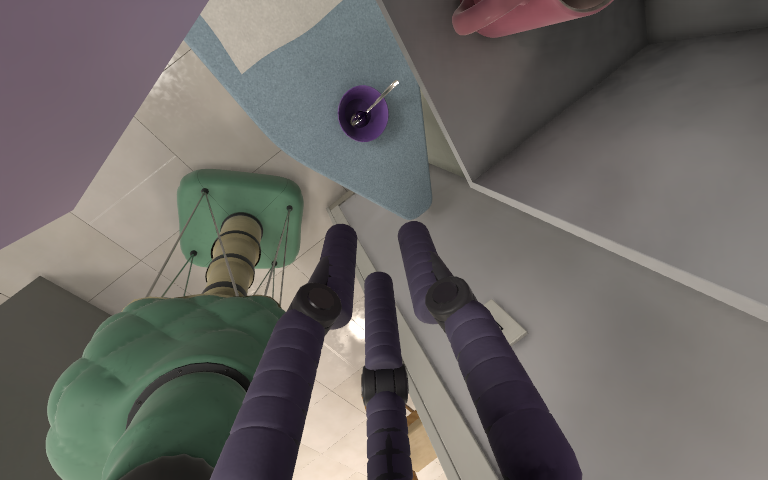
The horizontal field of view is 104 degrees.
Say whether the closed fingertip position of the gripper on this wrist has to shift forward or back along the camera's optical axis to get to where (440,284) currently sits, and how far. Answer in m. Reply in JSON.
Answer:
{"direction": "back", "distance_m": 0.039}

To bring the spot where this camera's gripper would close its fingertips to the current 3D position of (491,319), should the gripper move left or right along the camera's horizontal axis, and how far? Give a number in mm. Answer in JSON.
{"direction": "right", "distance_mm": 31}

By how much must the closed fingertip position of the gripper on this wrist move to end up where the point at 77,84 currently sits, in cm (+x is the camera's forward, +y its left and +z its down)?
(0.7, 13.7, -8.2)

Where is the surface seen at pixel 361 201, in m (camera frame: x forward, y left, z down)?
(1.473, 0.110, -0.188)

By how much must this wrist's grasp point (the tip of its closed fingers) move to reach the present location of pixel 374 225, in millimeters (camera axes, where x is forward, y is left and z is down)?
(1095, 36, -70)

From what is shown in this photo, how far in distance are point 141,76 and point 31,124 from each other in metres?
0.083

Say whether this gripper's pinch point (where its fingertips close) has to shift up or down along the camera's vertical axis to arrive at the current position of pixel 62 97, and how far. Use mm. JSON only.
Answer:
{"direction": "up", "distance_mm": 75}

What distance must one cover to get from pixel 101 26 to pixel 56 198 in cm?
12.9

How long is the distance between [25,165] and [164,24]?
0.103 metres

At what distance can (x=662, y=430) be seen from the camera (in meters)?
0.391

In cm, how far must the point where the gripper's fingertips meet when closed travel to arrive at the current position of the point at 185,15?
20.5

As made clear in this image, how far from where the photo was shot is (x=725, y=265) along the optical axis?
0.151 m

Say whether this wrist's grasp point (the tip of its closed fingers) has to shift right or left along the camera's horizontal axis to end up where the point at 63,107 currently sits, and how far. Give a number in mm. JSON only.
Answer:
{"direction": "left", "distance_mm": 145}

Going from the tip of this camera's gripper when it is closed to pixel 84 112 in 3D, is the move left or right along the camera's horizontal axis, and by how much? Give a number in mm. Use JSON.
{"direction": "left", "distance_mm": 154}

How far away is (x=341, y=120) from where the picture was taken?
0.653m

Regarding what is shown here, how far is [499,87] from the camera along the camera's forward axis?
0.976 feet

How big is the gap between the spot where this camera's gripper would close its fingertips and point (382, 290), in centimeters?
1.2

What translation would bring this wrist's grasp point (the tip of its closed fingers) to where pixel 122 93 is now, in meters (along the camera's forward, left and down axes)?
(0.052, 0.155, -0.100)

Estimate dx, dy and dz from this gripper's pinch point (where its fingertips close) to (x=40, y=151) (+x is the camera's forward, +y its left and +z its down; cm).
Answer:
(1.5, 16.2, -5.4)

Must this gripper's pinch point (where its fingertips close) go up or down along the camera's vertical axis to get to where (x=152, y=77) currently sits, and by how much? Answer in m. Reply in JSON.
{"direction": "up", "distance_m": 0.122}
